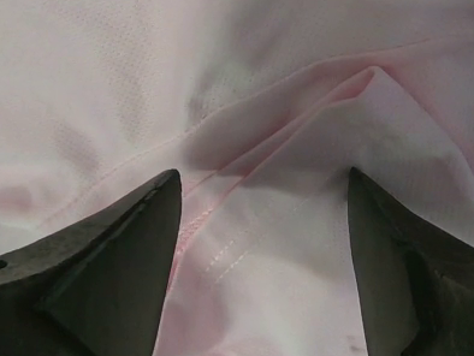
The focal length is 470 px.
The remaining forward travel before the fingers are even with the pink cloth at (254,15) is 2.5 centimeters.
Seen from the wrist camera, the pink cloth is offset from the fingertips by 0.2 centimeters left.
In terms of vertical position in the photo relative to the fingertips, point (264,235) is further down.
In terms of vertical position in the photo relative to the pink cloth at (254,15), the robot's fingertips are further down.
